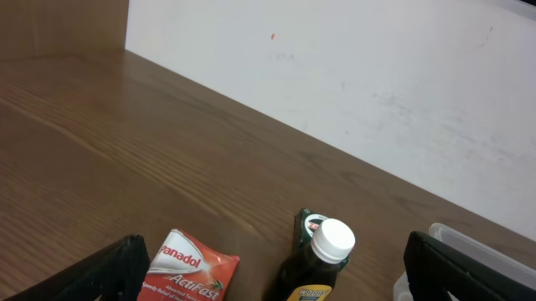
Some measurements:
The end effector points straight at the small dark bottle at <306, 278> after shifting 3 cm to the right and 11 cm down.
The Euclidean distance from the gripper fingertips to the white cap at <333, 239> is 12 cm.
To be level with the small dark bottle at <306, 278>, the gripper must still advance 8 cm.
